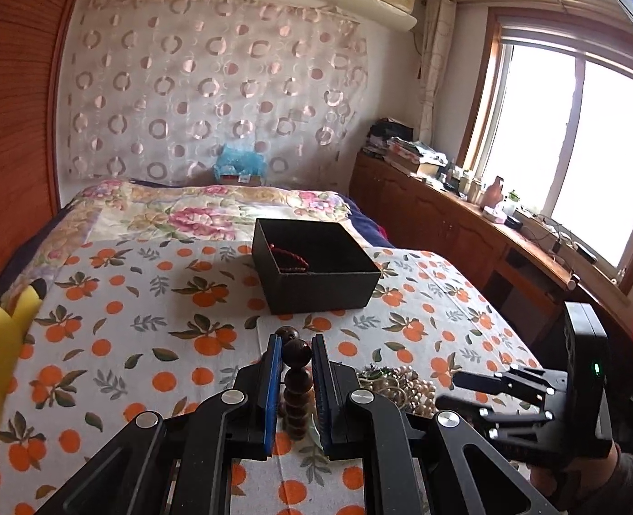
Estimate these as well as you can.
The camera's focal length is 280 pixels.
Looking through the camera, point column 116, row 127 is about 57.4 in away.
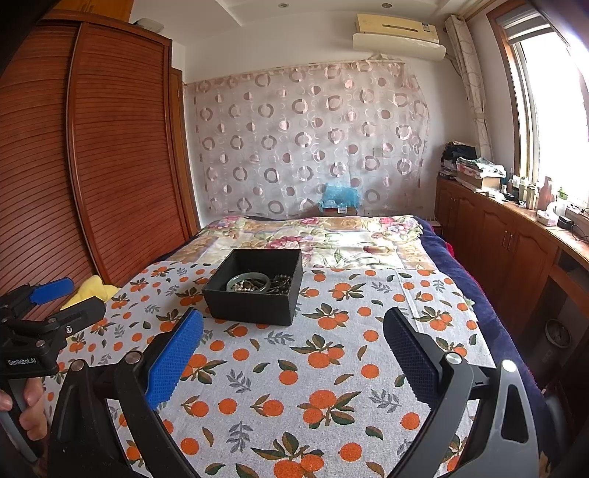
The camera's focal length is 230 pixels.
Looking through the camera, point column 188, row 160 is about 83.3 in away.
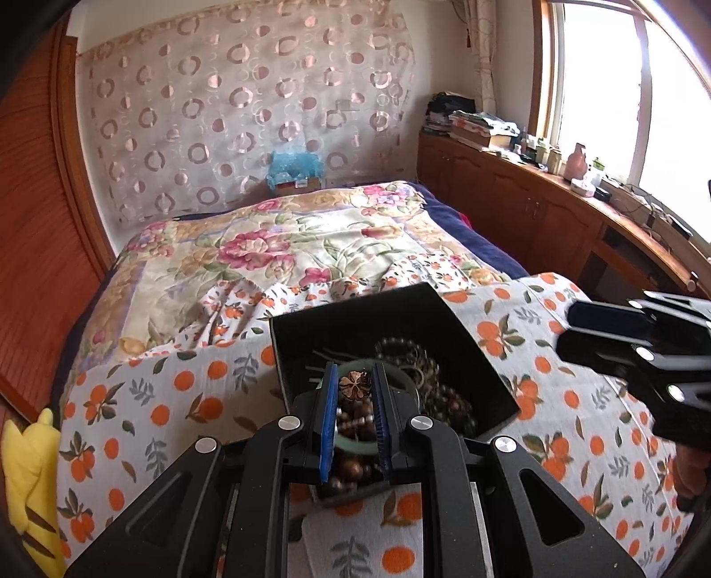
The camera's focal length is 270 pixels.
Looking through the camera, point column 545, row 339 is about 9.6 in away.
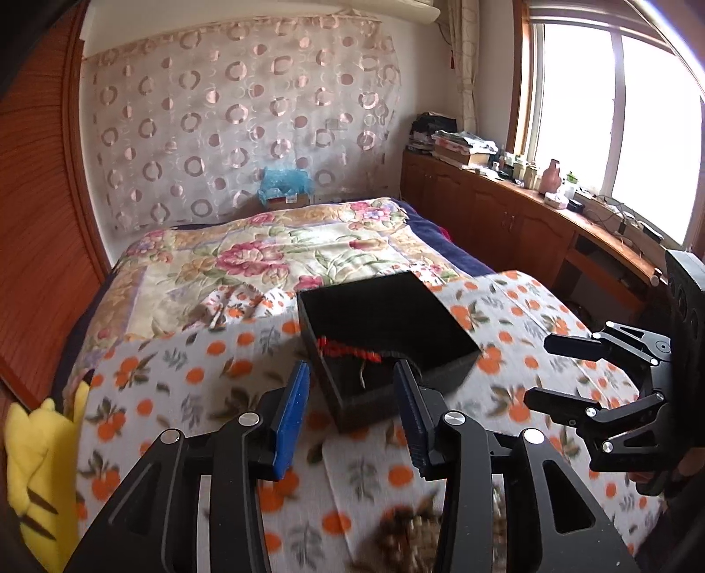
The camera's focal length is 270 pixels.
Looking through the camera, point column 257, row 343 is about 10.9 in away.
